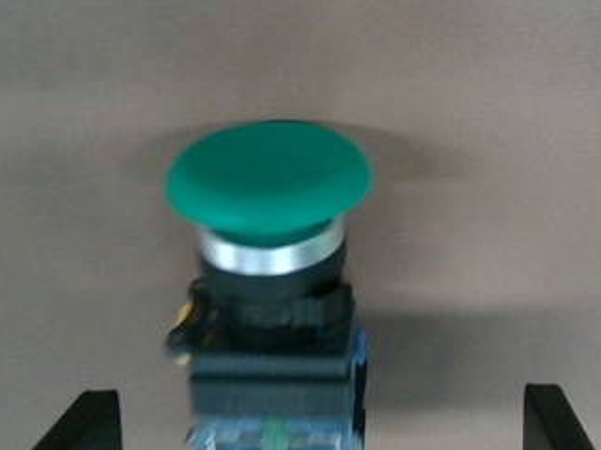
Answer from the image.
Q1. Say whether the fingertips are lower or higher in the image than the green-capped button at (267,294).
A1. In the image, the fingertips appear lower than the green-capped button at (267,294).

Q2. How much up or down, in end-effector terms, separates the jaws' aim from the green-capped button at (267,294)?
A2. Moving 35 millimetres up aligns it.

